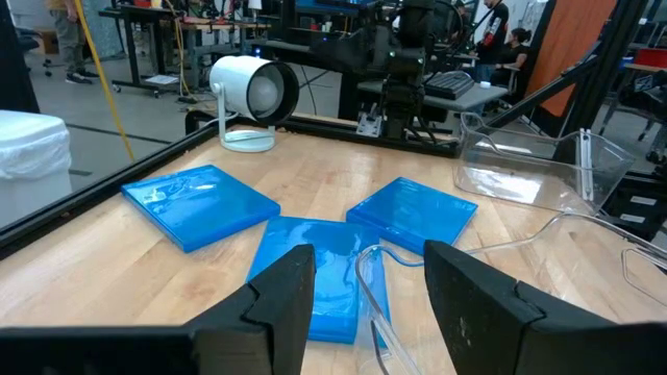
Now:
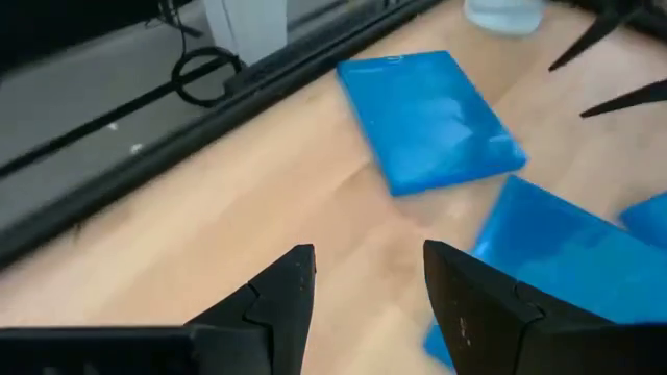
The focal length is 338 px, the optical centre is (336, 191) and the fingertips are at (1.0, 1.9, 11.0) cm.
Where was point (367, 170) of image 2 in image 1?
[161, 243]
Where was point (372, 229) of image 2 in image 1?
[173, 276]
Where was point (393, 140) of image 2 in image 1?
[181, 218]
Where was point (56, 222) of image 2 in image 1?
out of view
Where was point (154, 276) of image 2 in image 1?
out of view
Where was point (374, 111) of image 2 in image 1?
[161, 206]
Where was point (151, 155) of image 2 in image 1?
out of view
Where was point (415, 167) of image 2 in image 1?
[201, 228]
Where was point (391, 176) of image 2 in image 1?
[182, 239]
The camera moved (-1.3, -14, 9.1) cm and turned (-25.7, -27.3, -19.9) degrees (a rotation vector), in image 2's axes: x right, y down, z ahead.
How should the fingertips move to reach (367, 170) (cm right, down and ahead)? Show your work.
In image 1: (161, 243)
Lens distortion: small
With the camera's turn undone = (161, 243) rotated by (25.7, 27.3, 19.9) degrees = (350, 58)
Disparity in y = 58 - 170 = -112 px
Pixels from centre = 58 - 191 = -133 px
Depth = (focal length * move down - pixels from centre * move ahead) / disparity = (338 * (-14) - (-133) * 9.1) / (-112) = (-4732 - (-1210.3)) / (-112) = -3521.7 / (-112) = 31.4 cm
Right of the camera = (x - centre x) * depth / focal length = (367 - 336) * 31.4 / 338 = 2.9 cm
Down from the camera = (y - centre y) * depth / focal length = (170 - 191) * 31.4 / 338 = -2.0 cm
Offset = (right, down, depth) - fingertips = (2.9, -2.0, 31.4) - (1.0, 1.9, 11.0) = (1.9, -3.9, 20.4) cm
Is that point where the fingertips would close? no
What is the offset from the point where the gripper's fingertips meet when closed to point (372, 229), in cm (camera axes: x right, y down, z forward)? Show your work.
In image 1: (173, 276)
Lens distortion: small
With the camera's turn undone = (173, 276) rotated by (25.7, 27.3, 19.9) degrees = (352, 92)
Disparity in y = 92 - 229 = -137 px
Pixels from centre = 92 - 191 = -99 px
Depth = (focal length * move down - pixels from centre * move ahead) / disparity = (338 * (-14) - (-99) * 9.1) / (-137) = (-4732 - (-900.9)) / (-137) = -3831.1 / (-137) = 28.0 cm
Right of the camera = (x - centre x) * depth / focal length = (372 - 336) * 28.0 / 338 = 3.0 cm
Down from the camera = (y - centre y) * depth / focal length = (229 - 191) * 28.0 / 338 = 3.1 cm
Offset = (right, down, depth) - fingertips = (3.0, 3.1, 28.0) - (1.0, 1.9, 11.0) = (2.0, 1.2, 17.0) cm
Is that point where the fingertips would close? no
